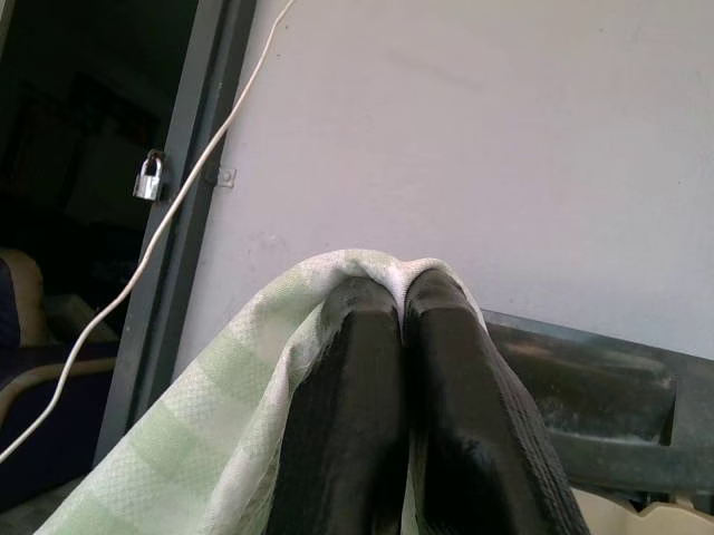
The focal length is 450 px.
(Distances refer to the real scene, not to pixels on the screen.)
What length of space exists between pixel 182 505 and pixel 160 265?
0.688 metres

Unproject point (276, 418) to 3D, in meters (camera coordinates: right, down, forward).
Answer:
(-0.014, 0.027, 0.079)

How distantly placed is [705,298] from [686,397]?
6.99 inches

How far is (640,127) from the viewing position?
1.967 ft

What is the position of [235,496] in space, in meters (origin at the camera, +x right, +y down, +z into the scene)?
(-0.020, 0.040, 0.076)

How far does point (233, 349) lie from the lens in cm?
9.0

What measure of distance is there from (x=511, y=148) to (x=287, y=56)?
39.3 cm

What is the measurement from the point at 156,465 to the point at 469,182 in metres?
0.618

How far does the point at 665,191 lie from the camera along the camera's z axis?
1.928 feet

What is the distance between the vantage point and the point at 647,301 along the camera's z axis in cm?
58.2

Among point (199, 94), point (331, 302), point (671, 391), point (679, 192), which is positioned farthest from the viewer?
point (199, 94)

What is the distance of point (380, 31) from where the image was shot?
2.309ft

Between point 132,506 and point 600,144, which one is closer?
point 132,506

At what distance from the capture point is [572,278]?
609 mm

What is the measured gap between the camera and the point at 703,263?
571 millimetres

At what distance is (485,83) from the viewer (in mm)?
653

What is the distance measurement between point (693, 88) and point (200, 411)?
28.87 inches

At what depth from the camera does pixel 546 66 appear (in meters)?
0.634

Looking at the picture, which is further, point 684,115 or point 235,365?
point 684,115

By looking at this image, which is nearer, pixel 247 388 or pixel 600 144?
pixel 247 388

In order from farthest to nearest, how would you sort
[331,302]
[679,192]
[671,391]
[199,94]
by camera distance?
[199,94], [679,192], [671,391], [331,302]

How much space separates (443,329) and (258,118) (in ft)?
2.422

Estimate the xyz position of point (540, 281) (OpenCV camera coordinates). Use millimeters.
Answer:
(254, 27, 619)
